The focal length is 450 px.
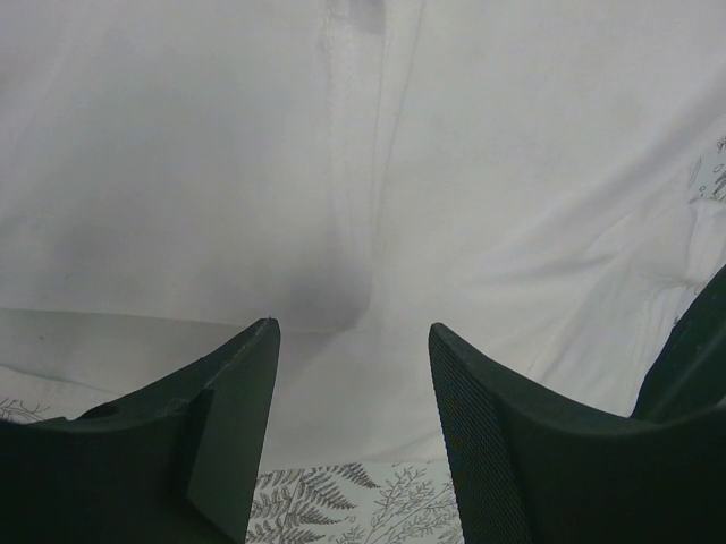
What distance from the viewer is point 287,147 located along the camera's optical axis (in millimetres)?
163

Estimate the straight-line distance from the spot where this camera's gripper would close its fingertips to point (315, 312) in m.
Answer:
0.05

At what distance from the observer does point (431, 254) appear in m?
0.20

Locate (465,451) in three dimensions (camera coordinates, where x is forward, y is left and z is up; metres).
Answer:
(0.098, -0.025, -0.039)

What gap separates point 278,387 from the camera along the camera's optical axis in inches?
8.01

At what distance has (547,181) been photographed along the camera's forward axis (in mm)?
209

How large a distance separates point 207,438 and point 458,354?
6.1 centimetres

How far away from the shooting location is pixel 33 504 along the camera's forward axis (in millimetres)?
43

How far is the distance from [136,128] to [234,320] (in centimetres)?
8.0

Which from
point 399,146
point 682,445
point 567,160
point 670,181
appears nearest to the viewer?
point 682,445

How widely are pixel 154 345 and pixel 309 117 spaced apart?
0.350ft

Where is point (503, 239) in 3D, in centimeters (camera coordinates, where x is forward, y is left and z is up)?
(21.4, -7.2, 1.8)

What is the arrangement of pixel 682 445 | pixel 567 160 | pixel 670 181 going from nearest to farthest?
pixel 682 445
pixel 567 160
pixel 670 181

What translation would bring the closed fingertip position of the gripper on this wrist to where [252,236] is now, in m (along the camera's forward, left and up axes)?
(0.022, 0.038, 0.033)

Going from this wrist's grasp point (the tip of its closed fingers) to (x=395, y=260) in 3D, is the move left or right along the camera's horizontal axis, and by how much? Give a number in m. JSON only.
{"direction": "right", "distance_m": 0.020}

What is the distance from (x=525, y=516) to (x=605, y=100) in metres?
0.20

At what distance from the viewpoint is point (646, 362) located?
0.977 feet

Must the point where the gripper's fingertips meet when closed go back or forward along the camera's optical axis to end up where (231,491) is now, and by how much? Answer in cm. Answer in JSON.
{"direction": "back", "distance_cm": 5.2}

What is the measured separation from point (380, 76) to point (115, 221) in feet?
0.35

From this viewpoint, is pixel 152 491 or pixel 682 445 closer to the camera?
pixel 682 445

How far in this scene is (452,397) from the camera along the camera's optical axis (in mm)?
110

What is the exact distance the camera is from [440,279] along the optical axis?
21.1 centimetres

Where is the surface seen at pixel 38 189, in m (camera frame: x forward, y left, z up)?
(0.141, 0.101, 0.028)

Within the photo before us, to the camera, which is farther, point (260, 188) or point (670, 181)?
point (670, 181)

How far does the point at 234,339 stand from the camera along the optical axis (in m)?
0.12

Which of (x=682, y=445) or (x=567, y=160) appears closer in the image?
(x=682, y=445)

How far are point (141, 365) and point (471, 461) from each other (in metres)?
0.14
